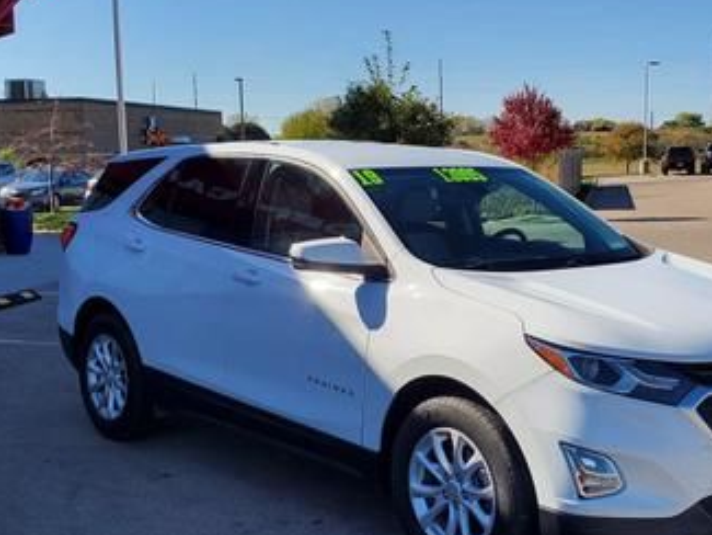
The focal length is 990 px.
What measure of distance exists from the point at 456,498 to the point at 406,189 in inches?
61.2

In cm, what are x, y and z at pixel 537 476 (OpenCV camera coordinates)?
(67, 78, 362)

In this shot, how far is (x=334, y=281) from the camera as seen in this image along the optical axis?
179 inches

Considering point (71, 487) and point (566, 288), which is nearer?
point (566, 288)

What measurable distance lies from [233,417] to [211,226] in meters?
1.04

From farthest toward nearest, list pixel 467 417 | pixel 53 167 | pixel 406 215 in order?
pixel 53 167
pixel 406 215
pixel 467 417

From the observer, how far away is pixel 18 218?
15755mm

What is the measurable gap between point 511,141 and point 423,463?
38.3m

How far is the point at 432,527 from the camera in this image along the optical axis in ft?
13.3

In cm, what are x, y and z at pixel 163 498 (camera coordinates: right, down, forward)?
(-97, 118, 514)

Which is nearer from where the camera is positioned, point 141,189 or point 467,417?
point 467,417

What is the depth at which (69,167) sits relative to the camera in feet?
121

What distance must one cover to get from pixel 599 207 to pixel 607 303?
27.3m

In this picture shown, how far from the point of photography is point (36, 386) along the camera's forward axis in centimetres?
765

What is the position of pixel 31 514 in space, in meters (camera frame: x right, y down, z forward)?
(-1.57, 1.21, 4.99)

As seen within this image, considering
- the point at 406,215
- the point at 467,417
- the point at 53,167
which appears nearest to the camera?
the point at 467,417

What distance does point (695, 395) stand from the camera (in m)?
3.48

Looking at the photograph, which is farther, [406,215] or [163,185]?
[163,185]

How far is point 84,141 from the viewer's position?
169ft

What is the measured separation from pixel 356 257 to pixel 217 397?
1.37m

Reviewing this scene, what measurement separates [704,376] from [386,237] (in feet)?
5.02

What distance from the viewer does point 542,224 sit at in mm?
5022

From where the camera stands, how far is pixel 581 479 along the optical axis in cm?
352
